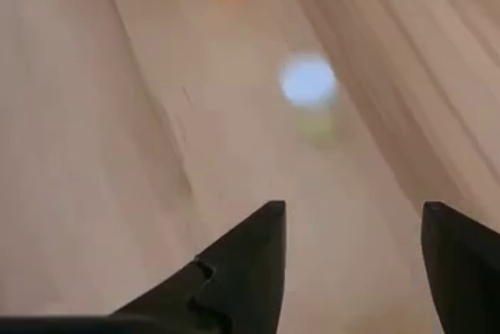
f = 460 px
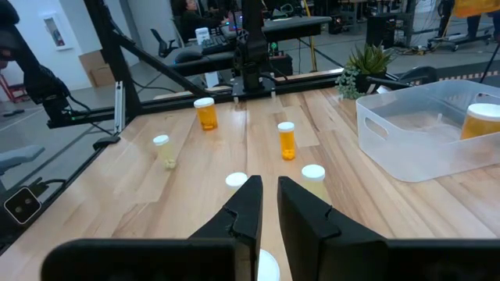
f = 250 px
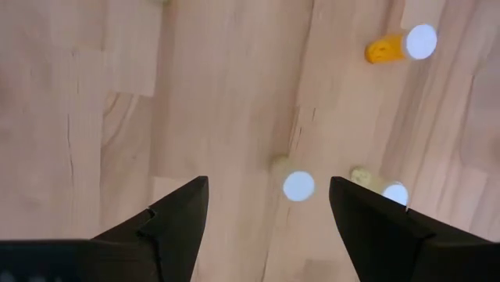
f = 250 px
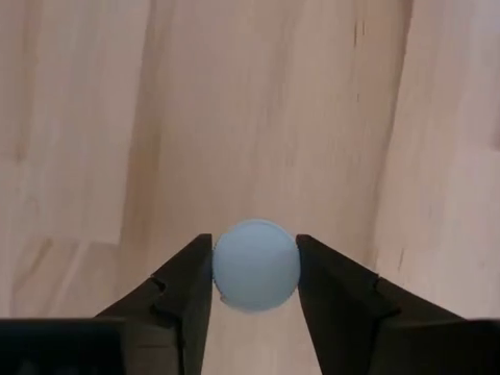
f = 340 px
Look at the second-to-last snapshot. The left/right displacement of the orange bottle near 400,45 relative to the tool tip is 11 cm right.
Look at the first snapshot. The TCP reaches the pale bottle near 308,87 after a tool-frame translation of 2 cm left, 0 cm up and 12 cm forward.
